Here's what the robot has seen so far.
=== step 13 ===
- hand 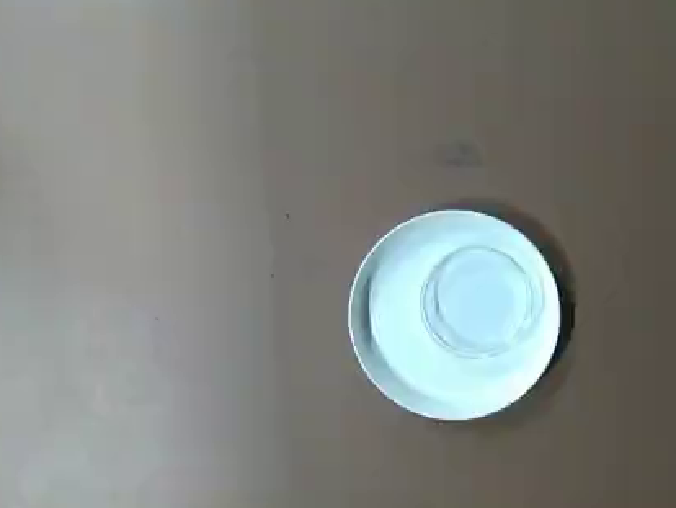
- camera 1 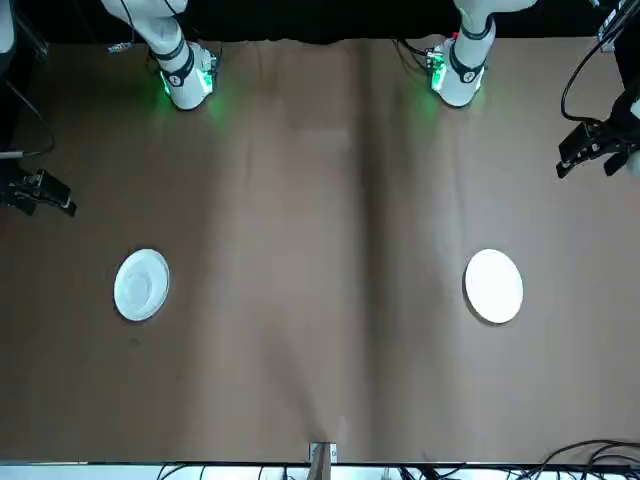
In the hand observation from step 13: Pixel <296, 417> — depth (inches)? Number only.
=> 23.0
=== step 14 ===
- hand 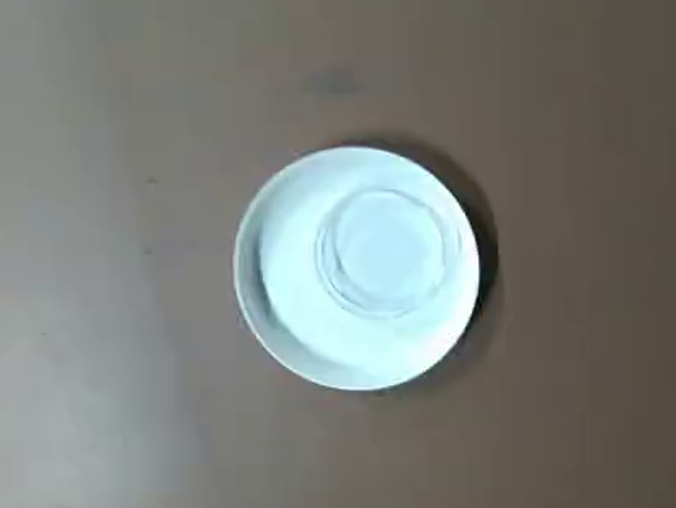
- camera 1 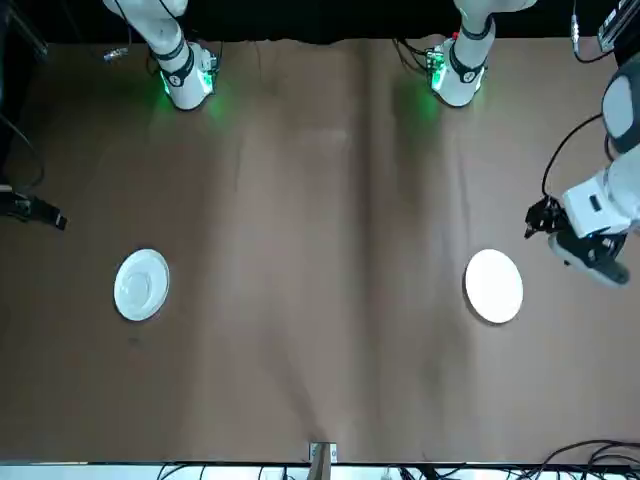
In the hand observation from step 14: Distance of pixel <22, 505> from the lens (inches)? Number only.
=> 22.1
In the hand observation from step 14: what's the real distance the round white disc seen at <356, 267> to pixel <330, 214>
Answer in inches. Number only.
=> 1.8
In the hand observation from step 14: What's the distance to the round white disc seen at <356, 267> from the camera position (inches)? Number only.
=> 19.5
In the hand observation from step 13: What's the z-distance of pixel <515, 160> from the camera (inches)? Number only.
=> 21.8
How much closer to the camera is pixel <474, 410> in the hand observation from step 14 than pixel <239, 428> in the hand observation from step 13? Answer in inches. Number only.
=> 3.6
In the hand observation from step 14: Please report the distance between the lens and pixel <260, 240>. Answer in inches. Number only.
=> 19.7
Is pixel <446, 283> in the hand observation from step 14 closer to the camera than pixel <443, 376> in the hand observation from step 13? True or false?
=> true
